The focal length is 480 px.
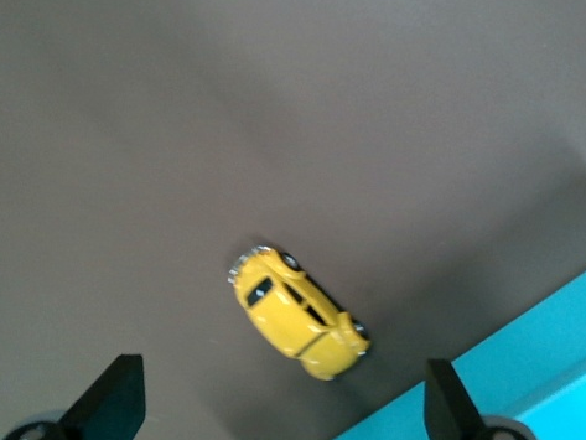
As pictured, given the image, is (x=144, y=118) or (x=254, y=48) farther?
(x=144, y=118)

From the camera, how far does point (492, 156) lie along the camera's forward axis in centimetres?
30.0

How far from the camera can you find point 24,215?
1.275ft

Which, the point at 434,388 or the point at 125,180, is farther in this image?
the point at 125,180

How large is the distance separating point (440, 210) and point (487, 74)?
0.09 metres

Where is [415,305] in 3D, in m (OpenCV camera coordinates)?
(0.087, 0.060, 0.338)

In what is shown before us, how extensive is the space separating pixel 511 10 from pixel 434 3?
0.05 m

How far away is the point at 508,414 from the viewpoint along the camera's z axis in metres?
0.25

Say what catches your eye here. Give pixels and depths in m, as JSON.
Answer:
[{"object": "car", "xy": [299, 312], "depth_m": 0.323}, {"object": "bin", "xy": [539, 389], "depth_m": 0.246}]

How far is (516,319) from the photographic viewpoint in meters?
0.32

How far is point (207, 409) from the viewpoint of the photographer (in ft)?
1.31

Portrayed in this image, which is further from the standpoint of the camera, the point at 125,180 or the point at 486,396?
the point at 125,180

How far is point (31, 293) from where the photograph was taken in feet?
1.33

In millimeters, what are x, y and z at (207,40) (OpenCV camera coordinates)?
(-57, -121, 320)

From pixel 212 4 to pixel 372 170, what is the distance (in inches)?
6.03

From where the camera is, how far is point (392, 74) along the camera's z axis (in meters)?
0.30

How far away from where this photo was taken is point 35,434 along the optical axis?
111 millimetres
